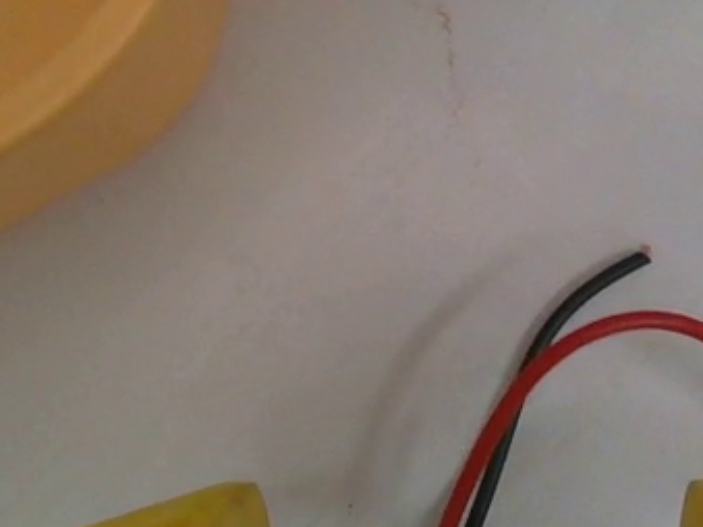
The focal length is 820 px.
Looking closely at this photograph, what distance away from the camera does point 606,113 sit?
0.162m

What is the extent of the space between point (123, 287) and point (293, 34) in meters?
0.060

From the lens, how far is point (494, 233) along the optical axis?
16.1 cm

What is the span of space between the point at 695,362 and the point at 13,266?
0.443 feet

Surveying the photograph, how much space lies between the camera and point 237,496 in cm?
9.1

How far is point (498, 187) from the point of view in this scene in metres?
0.162

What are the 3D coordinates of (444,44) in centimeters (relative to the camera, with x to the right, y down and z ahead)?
(1.9, -4.5, 16.4)

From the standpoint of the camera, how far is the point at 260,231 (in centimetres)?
16.4

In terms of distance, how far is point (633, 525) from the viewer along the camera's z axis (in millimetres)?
156

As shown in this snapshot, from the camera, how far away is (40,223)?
167 millimetres

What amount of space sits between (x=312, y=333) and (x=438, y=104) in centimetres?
5.2

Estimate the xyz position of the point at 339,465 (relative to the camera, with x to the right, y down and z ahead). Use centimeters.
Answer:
(-0.2, 3.9, 16.0)

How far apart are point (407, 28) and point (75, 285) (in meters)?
0.083

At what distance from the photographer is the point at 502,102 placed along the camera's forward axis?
0.163 meters

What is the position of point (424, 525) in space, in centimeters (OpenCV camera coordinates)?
(1.4, 5.0, 15.9)

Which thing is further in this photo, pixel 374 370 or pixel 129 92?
pixel 374 370

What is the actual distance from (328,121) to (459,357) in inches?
2.12

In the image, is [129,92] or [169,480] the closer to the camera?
[129,92]

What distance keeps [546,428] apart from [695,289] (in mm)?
41

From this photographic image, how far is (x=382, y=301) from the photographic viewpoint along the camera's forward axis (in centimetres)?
16.2
